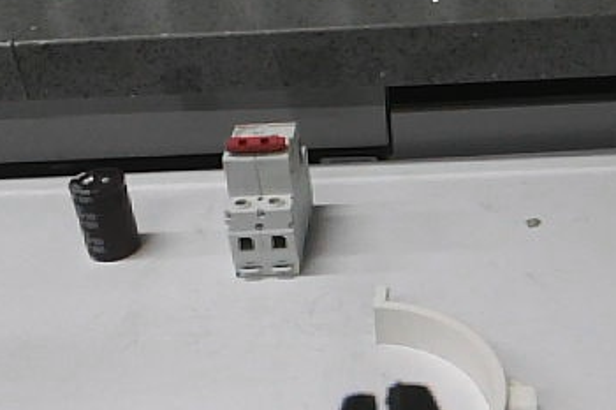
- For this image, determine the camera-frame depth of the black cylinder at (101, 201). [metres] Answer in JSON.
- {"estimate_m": 0.470}
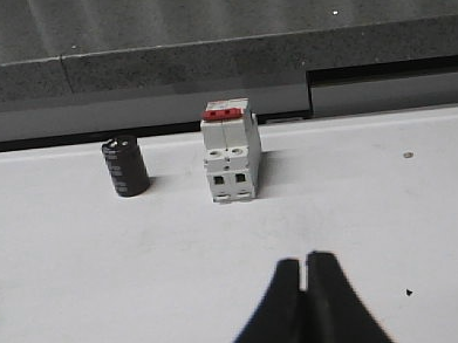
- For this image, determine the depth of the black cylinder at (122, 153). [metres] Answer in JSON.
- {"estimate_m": 0.474}
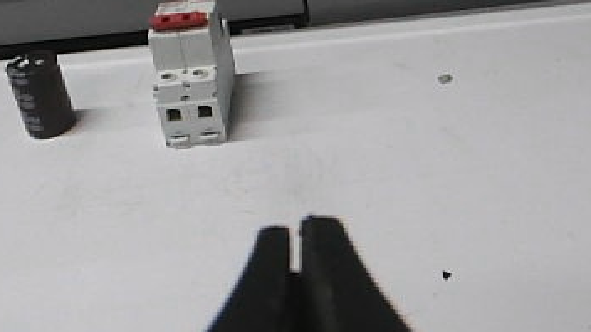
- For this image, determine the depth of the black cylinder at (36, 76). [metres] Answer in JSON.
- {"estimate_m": 0.474}
